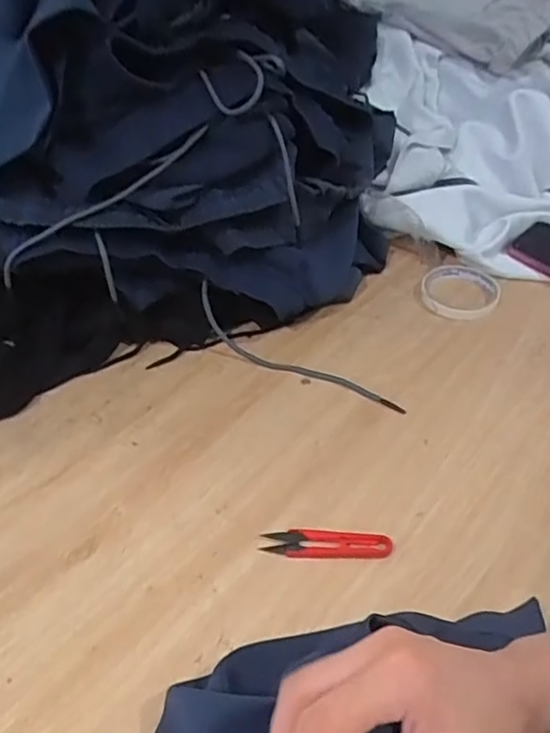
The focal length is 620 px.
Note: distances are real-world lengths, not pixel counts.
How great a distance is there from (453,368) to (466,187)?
27.7 centimetres

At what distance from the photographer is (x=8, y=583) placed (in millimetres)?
463

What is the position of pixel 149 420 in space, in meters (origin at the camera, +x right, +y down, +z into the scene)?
(-0.119, 0.052, 0.586)

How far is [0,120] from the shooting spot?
1.801ft

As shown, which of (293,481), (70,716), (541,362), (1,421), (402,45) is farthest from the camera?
(402,45)

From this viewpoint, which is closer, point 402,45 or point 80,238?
point 80,238

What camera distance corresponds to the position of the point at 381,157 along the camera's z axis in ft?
2.553

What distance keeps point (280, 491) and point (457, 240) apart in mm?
432

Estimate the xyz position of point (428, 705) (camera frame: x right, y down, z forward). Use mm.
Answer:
(63, 139, 244)

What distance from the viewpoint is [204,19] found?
59.5cm

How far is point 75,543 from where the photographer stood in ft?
1.613

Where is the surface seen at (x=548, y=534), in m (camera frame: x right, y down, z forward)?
(0.220, 0.136, 0.490)

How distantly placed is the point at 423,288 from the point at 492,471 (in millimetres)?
259

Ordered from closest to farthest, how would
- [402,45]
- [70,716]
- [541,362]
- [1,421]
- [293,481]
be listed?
[70,716] → [293,481] → [1,421] → [541,362] → [402,45]

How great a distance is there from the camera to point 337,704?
242 millimetres

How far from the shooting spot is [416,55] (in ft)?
3.038

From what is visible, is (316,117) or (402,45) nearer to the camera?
(316,117)

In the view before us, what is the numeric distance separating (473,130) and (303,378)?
46.7 centimetres

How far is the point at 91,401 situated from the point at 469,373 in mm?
380

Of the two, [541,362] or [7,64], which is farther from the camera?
[541,362]

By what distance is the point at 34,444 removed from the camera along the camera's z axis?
22.25 inches

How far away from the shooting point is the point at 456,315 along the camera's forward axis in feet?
2.286

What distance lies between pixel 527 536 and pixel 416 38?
0.740 m
